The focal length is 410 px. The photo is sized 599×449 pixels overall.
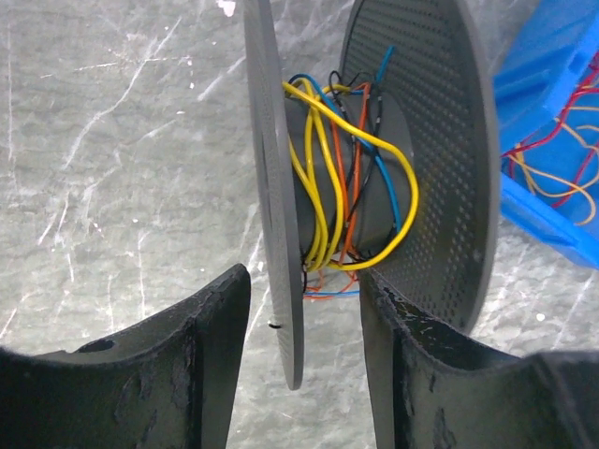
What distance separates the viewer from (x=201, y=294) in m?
0.114

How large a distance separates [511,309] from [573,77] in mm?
207

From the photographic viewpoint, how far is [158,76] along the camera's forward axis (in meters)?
0.290

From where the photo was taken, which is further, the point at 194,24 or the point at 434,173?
the point at 194,24

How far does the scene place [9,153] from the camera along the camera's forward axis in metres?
0.282

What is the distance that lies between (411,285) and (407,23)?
0.114 meters

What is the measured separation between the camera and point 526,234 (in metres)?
0.339

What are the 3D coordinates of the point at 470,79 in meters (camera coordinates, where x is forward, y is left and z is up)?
(0.127, -0.055, 0.047)

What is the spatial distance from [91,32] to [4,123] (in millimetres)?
85

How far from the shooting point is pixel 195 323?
0.300ft

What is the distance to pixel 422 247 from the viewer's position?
17.1cm

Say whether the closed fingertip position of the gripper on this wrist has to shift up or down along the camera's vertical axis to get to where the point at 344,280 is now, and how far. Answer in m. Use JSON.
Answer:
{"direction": "down", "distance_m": 0.026}

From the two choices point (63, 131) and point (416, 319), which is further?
point (63, 131)

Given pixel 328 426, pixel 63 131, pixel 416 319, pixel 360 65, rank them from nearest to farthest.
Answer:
pixel 416 319
pixel 360 65
pixel 63 131
pixel 328 426

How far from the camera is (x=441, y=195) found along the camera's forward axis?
152 mm

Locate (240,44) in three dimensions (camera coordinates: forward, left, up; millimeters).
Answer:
(296, 43, 131)

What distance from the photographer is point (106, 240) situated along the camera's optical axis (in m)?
0.295

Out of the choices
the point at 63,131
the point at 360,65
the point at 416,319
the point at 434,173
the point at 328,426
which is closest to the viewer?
the point at 416,319

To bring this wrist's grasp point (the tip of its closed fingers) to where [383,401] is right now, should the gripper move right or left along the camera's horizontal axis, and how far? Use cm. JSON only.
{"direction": "right", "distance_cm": 1.8}

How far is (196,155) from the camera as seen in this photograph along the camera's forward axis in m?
0.298

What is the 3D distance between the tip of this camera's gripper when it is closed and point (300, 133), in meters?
0.066

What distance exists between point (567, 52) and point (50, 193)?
338mm

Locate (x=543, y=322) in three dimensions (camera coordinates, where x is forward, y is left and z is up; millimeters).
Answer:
(349, -220, -88)

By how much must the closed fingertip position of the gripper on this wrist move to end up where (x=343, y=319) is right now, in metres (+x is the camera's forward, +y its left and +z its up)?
(0.175, -0.033, -0.058)

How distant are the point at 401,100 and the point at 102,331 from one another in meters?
0.262

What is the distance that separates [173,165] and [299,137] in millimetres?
148
